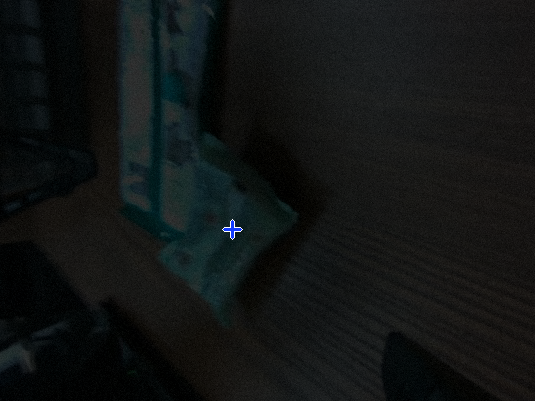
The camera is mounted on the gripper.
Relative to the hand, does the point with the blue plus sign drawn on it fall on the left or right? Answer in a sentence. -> Pretty sure it's left.
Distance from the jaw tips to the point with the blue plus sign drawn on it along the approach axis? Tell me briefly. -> Roughly 5.6 inches.
